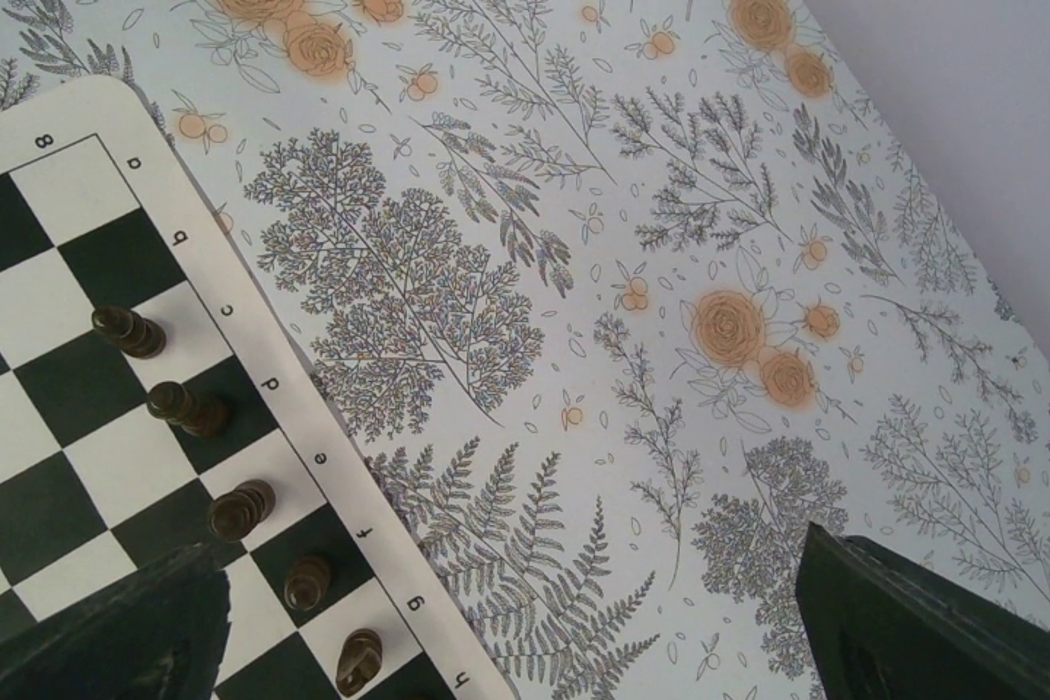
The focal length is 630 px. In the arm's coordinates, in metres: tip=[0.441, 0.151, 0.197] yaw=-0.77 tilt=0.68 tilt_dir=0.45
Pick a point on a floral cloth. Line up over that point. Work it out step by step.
Floral cloth: pixel (658, 331)
Going straight down, the gripper lands at: (419, 511)
Gap right in the picture ≈ 0.114 m
Gap up in the picture ≈ 0.084 m
Picture right, in the arm's axes = (cos(yaw), sin(yaw)) = (cos(-0.77), sin(-0.77)) = (0.718, -0.696)
Picture up, in the arm's axes = (-sin(yaw), cos(yaw)) = (0.696, 0.718)
Move = gap right × picture right + gap up × picture up = 0.114 × (0.718, -0.696) + 0.084 × (0.696, 0.718) = (0.140, -0.019) m
New position = tip + move = (0.441, 0.151) + (0.140, -0.019) = (0.581, 0.132) m
Distance to move = √(0.140² + (-0.019)²) = 0.141 m
Lined up before the move (within 0.02 m)? 0.141 ≥ 0.02, so no
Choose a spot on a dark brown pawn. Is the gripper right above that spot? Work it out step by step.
Dark brown pawn: pixel (241, 506)
Going straight down, the gripper lands at: (419, 511)
Gap right in the picture ≈ -0.065 m
Gap up in the picture ≈ 0.005 m
Picture right, in the arm's axes = (cos(yaw), sin(yaw)) = (cos(-0.77), sin(-0.77)) = (0.718, -0.696)
Picture up, in the arm's axes = (-sin(yaw), cos(yaw)) = (0.696, 0.718)
Move = gap right × picture right + gap up × picture up = -0.065 × (0.718, -0.696) + 0.005 × (0.696, 0.718) = (-0.043, 0.049) m
New position = tip + move = (0.441, 0.151) + (-0.043, 0.049) = (0.398, 0.200) m
Distance to move = √((-0.043)² + 0.049²) = 0.065 m
Lined up (within 0.02 m)? 0.065 ≥ 0.02, so no
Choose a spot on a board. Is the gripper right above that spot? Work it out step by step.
Board: pixel (53, 219)
Going straight down, the gripper lands at: (419, 511)
Gap right in the picture ≈ -0.154 m
Gap up in the picture ≈ 0.120 m
Picture right, in the arm's axes = (cos(yaw), sin(yaw)) = (cos(-0.77), sin(-0.77)) = (0.718, -0.696)
Picture up, in the arm's axes = (-sin(yaw), cos(yaw)) = (0.696, 0.718)
Move = gap right × picture right + gap up × picture up = -0.154 × (0.718, -0.696) + 0.120 × (0.696, 0.718) = (-0.027, 0.193) m
New position = tip + move = (0.441, 0.151) + (-0.027, 0.193) = (0.414, 0.344) m
Distance to move = √((-0.027)² + 0.193²) = 0.195 m
Lined up (within 0.02 m)? 0.195 ≥ 0.02, so no
